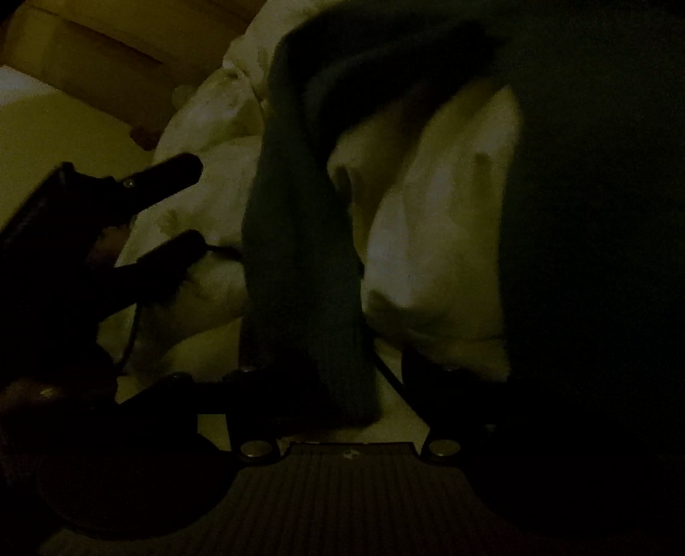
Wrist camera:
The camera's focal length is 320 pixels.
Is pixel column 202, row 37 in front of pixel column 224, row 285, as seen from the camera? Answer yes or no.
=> No
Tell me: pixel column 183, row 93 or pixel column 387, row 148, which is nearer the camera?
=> Pixel column 387, row 148
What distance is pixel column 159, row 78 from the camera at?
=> 109.1 centimeters
